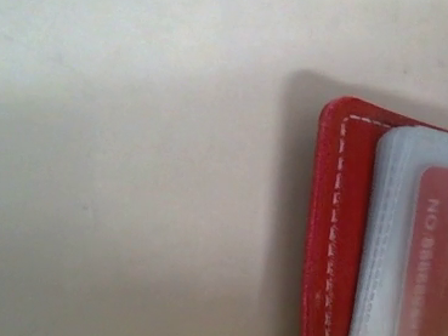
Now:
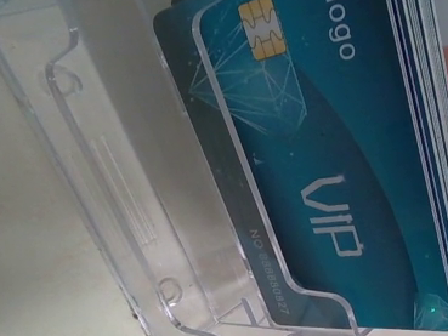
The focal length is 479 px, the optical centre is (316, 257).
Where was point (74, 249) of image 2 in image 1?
out of view
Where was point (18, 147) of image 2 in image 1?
out of view
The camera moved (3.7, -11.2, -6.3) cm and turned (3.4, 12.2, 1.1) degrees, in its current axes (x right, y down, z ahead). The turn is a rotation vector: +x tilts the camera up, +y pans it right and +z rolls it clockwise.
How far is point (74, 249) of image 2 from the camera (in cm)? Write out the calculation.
Same point in image 1: out of view, so can't triangulate
Depth by eye ~ 12.3 cm
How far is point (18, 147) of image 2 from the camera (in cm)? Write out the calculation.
Same point in image 1: out of view, so can't triangulate
Depth by eye ~ 11.2 cm
